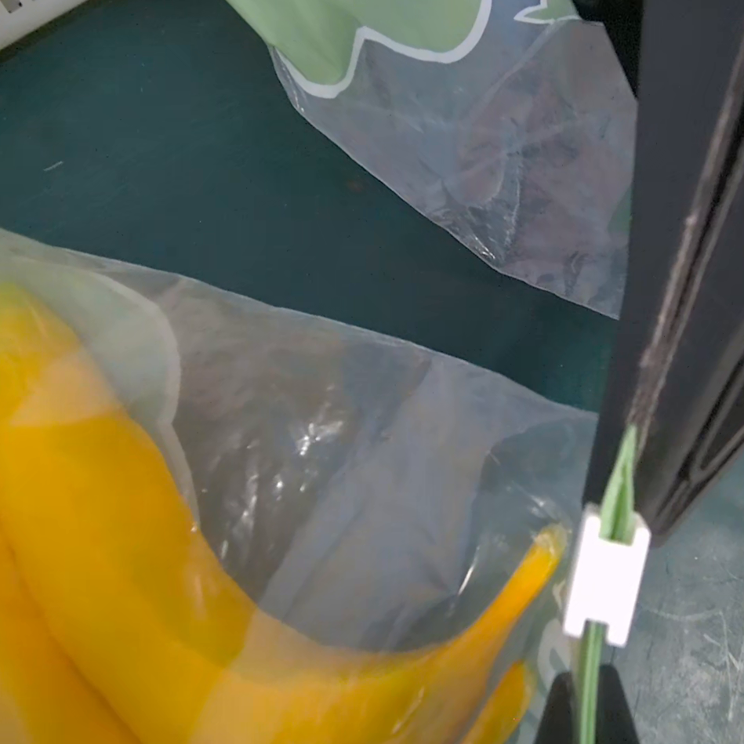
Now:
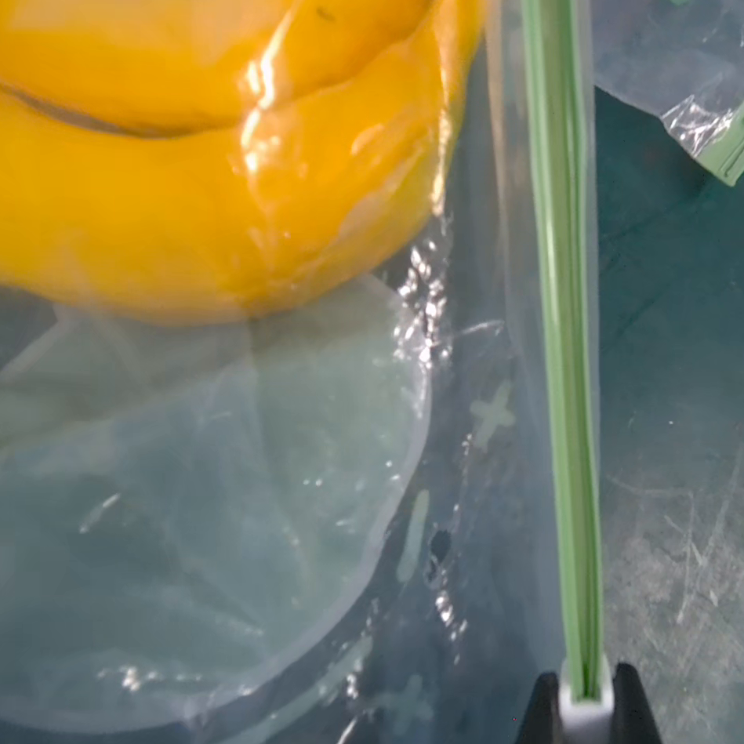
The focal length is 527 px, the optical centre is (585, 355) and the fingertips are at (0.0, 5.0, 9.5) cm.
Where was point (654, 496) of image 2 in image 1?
[693, 620]
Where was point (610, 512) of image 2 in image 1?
[662, 638]
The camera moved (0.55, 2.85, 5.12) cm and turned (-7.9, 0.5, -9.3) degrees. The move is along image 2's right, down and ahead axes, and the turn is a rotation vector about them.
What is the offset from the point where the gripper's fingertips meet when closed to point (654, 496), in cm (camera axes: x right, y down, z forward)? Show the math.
Match in image 1: (693, 620)
Lens distortion: small, but non-square pixels can throw off triangulation
Estimated depth ≈ 13.5 cm
Right of the camera ≈ 1.8 cm
Down from the camera ≈ 3.4 cm
From the fingertips = (right, down, depth) − fingertips = (1.8, 3.4, 13.5) − (0.0, 5.0, 9.5) = (1.8, -1.6, 4.0) cm
Is that point where the fingertips would close? no
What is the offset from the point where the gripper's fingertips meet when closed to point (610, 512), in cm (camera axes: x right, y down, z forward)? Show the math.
Match in image 1: (662, 638)
Lens distortion: small, but non-square pixels can throw off triangulation
Estimated depth ≈ 13.1 cm
Right of the camera ≈ 0.6 cm
Down from the camera ≈ 3.6 cm
From the fingertips = (right, down, depth) − fingertips = (0.6, 3.6, 13.1) − (0.0, 5.0, 9.5) = (0.6, -1.4, 3.6) cm
Is that point where the fingertips would close? no
